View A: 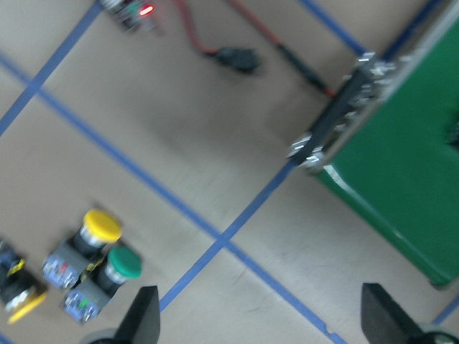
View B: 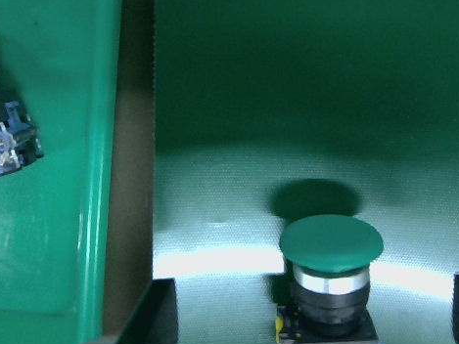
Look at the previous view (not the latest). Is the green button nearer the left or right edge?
left
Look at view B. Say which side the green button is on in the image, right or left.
right
